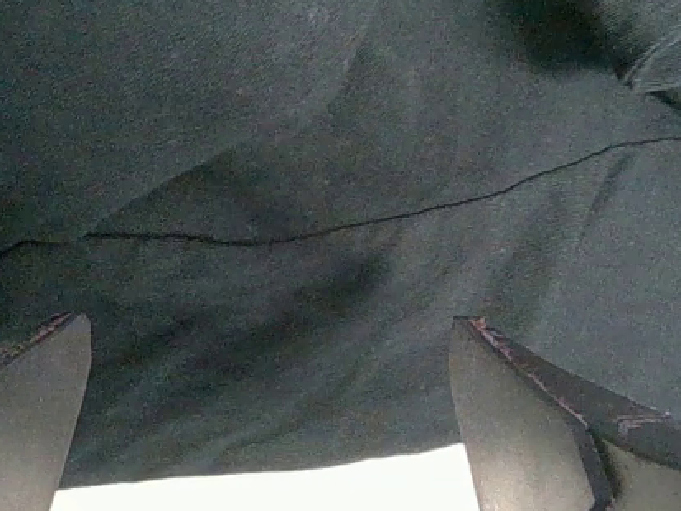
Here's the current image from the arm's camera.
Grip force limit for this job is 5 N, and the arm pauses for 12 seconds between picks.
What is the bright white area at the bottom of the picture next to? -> The edge of the dark cloth
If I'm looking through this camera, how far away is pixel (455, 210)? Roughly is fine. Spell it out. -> one hundred eighty-seven millimetres
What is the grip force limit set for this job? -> 5 N
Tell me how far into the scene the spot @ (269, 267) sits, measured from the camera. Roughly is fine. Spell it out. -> one hundred seventy-three millimetres
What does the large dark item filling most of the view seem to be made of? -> Woven fabric
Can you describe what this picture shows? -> A close view of dark grey-green, wrinkled cloth with a thin dark line running across it, with two gripper fingers at the lower left and lower right and a bright white area along the bottom.
